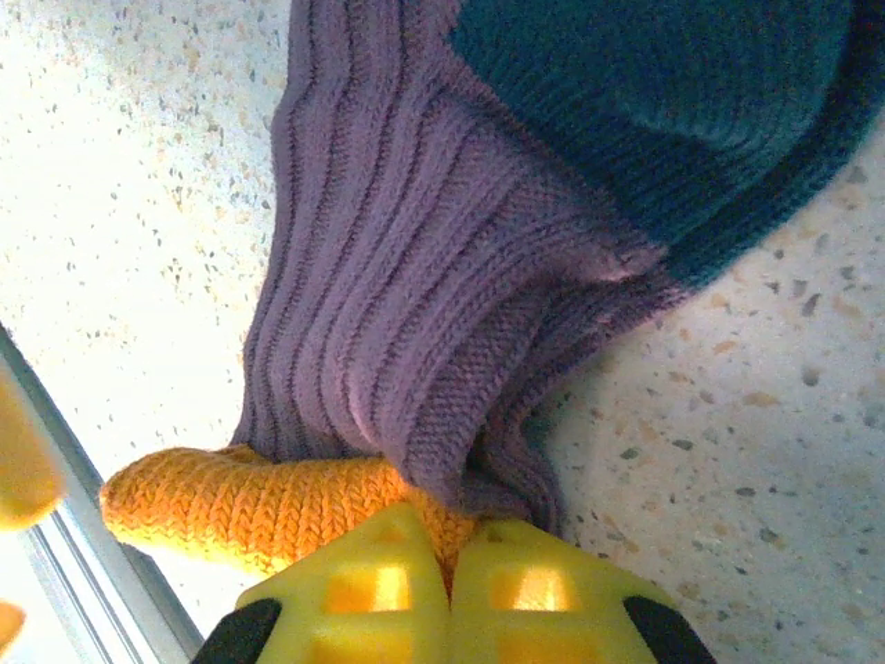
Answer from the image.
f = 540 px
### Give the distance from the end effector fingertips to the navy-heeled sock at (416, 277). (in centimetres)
4.5

